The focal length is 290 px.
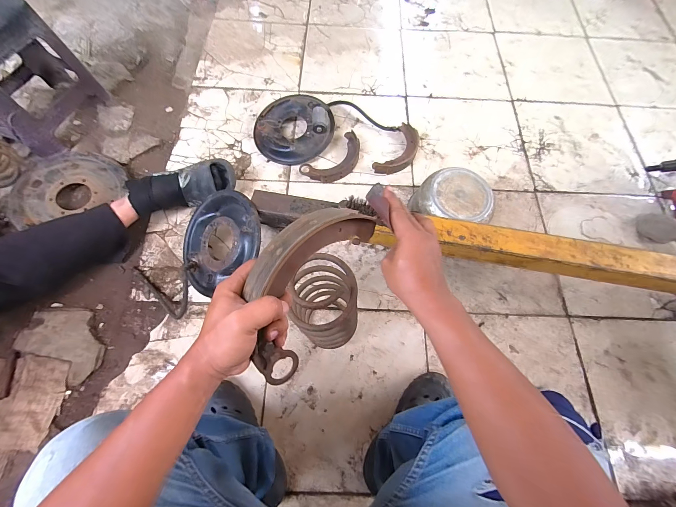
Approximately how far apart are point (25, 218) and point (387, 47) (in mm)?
1350

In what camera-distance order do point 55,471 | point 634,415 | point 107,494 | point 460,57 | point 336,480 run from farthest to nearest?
point 460,57
point 634,415
point 336,480
point 55,471
point 107,494

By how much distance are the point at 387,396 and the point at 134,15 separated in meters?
1.708

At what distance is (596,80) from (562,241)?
0.864 m

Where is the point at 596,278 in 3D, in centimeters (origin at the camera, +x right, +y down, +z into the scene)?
(62.9, 6.0, 69.5)

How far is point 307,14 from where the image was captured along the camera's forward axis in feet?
3.988

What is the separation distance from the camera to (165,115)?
1.000 metres

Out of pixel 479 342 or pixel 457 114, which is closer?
pixel 479 342

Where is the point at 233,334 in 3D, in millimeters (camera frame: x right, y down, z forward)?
(-94, 73, 257)

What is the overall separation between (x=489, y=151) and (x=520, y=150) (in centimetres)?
10.8

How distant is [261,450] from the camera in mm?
527

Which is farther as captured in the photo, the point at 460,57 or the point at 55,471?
the point at 460,57

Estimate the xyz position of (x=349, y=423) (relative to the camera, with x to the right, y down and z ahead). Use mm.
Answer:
(28, 398, 671)

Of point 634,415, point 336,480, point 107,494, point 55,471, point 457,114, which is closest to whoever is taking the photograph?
point 107,494

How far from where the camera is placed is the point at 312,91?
3.479ft

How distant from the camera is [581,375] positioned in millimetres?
731

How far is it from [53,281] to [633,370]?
1479 mm

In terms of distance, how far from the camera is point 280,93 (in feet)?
3.441

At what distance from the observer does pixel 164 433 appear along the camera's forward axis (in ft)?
0.805

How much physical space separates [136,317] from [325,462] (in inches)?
23.69

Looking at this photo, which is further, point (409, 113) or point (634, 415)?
point (409, 113)

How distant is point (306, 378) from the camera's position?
708 millimetres

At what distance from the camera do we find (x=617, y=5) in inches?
48.56
